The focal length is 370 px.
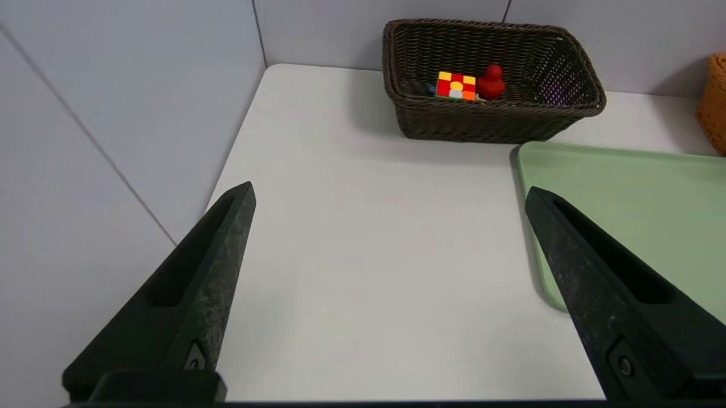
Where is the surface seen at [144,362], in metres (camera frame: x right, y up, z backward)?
(-0.037, -0.027, -0.062)

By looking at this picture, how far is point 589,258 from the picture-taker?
0.087 metres

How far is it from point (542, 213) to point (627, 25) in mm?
636

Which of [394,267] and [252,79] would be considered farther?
[252,79]

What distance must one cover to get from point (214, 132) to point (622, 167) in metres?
0.590

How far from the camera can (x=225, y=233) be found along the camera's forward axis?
93 mm

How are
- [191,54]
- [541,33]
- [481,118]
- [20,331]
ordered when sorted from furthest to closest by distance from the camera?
[541,33], [481,118], [191,54], [20,331]

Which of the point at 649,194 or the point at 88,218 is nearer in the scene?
the point at 88,218

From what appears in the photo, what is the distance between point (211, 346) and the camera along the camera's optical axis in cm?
8.3

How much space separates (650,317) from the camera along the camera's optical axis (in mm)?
71

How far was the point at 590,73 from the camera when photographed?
19.98 inches

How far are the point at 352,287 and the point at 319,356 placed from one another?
83 mm

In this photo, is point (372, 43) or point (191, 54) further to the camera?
point (372, 43)

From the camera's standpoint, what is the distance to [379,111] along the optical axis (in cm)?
60.1

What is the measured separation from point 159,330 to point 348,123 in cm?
53.9

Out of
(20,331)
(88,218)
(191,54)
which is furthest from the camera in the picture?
(191,54)

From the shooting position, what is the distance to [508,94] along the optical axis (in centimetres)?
61.3

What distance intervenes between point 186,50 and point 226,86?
4.35 inches

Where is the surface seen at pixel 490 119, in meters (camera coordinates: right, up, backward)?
(0.175, 0.119, -0.499)

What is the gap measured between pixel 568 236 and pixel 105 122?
343 millimetres

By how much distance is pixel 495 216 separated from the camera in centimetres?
48.5

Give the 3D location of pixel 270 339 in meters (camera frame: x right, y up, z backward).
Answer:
(-0.097, -0.141, -0.386)

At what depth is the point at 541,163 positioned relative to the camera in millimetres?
538
